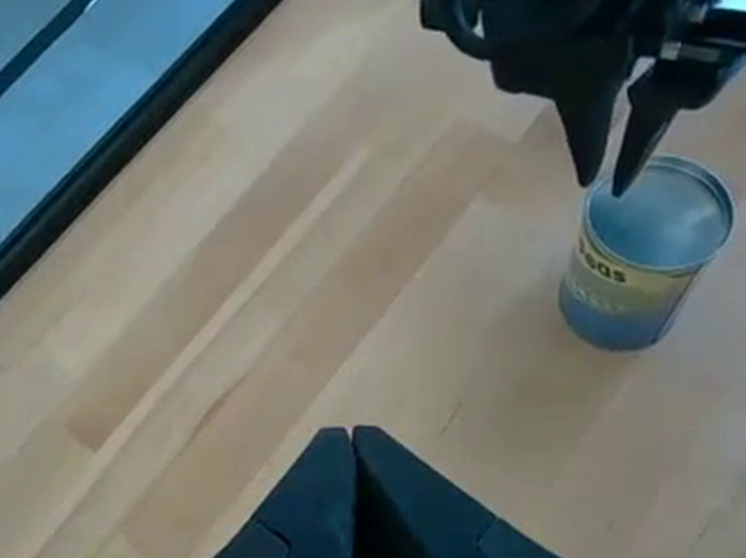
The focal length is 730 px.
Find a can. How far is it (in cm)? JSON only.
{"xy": [655, 229], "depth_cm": 35.7}
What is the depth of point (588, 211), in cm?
36.3
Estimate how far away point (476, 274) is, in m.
0.47
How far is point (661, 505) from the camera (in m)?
0.39
